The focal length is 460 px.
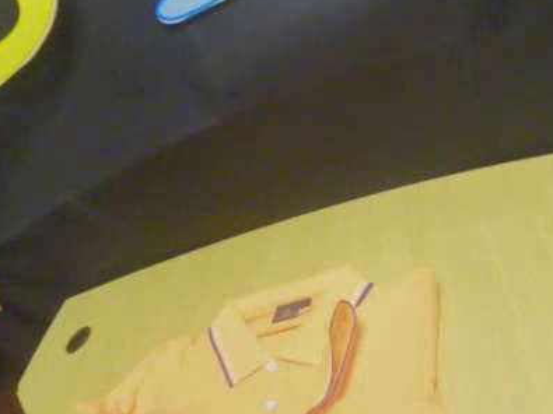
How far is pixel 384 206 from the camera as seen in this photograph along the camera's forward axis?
0.578 meters

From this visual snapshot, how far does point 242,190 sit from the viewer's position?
65.2cm

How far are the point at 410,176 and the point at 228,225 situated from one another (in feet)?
0.928

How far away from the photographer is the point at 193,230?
0.709 meters

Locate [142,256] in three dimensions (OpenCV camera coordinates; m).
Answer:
(-0.232, 0.083, 0.746)

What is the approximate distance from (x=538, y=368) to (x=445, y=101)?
15.36 inches

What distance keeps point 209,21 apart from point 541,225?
1.553 feet

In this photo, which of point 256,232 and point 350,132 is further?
point 256,232

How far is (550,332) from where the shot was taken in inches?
10.96

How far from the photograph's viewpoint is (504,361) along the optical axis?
27.7 centimetres

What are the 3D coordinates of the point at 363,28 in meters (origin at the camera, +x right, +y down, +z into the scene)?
(0.084, -0.246, 0.491)

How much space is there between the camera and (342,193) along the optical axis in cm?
62.8

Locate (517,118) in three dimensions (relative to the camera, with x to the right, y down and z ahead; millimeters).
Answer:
(293, -148, 513)

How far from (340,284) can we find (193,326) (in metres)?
0.193

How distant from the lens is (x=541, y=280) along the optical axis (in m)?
0.335

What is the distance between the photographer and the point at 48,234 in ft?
2.385

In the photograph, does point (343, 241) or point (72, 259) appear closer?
point (343, 241)

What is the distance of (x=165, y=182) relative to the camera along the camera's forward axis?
26.10 inches

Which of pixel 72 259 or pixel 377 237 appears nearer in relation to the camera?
pixel 377 237

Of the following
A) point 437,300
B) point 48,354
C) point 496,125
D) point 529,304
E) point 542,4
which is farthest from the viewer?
point 48,354

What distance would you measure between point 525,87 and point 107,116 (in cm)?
55.6

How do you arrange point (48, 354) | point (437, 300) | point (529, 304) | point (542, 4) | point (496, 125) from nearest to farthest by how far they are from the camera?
point (529, 304) → point (437, 300) → point (542, 4) → point (496, 125) → point (48, 354)

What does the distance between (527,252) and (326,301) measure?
20.6cm
